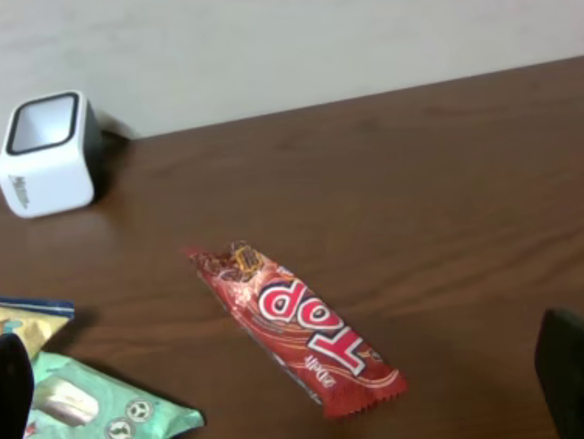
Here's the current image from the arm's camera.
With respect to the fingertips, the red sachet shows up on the right side of the frame.
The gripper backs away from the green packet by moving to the right.
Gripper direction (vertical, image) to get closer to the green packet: down.
